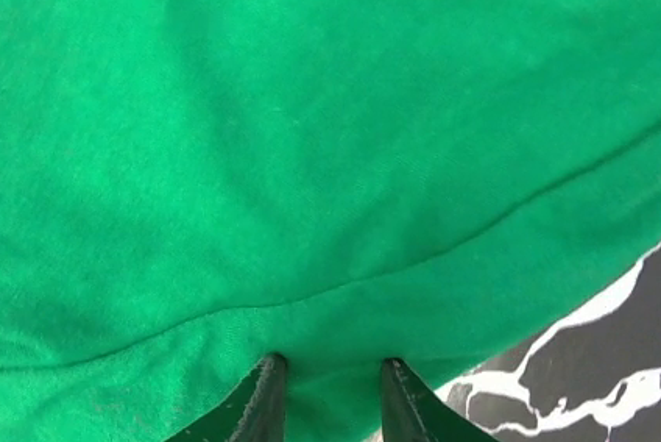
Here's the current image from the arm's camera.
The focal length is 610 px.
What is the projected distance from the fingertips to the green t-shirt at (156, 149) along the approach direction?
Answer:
1.0 in
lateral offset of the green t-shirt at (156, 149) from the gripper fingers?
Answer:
Left 1.4 in
